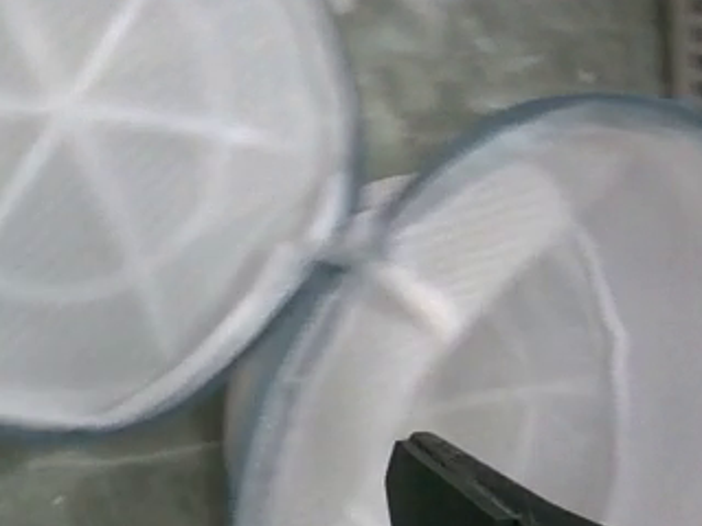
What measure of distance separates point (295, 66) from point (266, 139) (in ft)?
0.07

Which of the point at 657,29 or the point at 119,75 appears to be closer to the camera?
the point at 119,75

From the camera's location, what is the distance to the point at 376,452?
9.74 inches

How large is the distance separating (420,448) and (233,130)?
0.13 m

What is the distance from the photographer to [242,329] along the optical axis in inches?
9.72

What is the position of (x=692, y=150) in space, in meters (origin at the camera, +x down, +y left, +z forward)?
(-0.028, -0.083, 0.260)

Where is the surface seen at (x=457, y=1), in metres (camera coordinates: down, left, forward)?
(-0.089, -0.034, 0.345)

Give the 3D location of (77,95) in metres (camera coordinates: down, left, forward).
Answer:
(-0.041, 0.067, 0.228)

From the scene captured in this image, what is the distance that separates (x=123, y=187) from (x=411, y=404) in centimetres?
9.2

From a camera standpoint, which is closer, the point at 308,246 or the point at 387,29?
the point at 308,246

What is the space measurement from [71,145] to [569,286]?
0.675ft

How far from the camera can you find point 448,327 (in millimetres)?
253

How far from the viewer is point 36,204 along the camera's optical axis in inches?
8.79

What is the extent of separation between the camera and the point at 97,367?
0.23 m

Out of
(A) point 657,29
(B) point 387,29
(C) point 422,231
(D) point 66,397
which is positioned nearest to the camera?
(D) point 66,397

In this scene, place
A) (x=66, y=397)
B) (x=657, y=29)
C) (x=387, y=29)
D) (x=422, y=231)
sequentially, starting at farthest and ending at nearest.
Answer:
(x=657, y=29) > (x=387, y=29) > (x=422, y=231) > (x=66, y=397)

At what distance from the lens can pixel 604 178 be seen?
0.918 ft

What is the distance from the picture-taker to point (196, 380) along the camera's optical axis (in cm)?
24.3

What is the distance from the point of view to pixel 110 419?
0.765ft

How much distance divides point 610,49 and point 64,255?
253 mm

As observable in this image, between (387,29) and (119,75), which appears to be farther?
(387,29)

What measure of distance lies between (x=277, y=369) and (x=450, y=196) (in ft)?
0.20

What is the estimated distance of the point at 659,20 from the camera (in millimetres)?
417
